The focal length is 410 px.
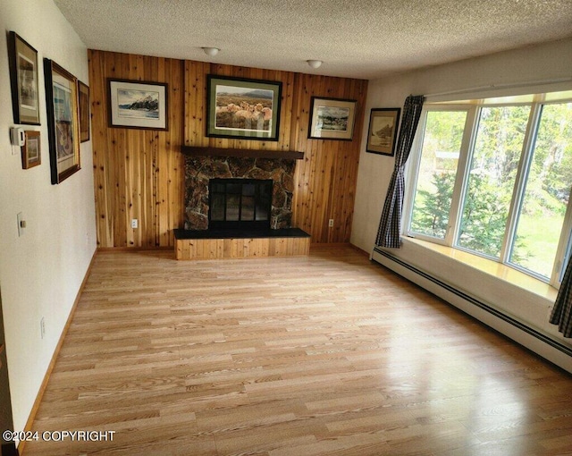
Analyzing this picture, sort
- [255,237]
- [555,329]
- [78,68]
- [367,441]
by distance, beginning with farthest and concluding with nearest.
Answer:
[255,237], [78,68], [555,329], [367,441]

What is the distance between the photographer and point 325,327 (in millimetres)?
3455

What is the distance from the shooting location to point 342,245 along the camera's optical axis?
609cm

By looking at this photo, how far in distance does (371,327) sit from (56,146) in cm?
278

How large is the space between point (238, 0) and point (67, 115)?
1.57 metres

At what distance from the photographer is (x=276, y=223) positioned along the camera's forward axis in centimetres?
561

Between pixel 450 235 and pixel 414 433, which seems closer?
pixel 414 433

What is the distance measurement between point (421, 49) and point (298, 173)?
2.46 meters

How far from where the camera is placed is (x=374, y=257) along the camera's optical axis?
539 cm

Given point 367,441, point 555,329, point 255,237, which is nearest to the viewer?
point 367,441

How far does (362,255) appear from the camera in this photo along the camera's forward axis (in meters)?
5.67

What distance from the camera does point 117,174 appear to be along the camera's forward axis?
4941 millimetres

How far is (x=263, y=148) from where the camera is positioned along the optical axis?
5391mm

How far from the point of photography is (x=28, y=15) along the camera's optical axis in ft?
7.25

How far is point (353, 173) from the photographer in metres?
5.91

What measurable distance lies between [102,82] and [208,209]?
6.25 ft

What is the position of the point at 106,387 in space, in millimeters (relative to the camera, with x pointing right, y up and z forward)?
(-1090, -970, 2475)

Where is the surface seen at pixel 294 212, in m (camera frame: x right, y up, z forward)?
(0.12, 0.22, 5.77)

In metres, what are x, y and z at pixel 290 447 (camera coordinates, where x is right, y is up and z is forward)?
(0.02, -1.14, 2.11)

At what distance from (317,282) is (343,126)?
2.37 m

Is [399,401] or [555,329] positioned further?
[555,329]

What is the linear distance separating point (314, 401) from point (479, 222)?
2693 mm
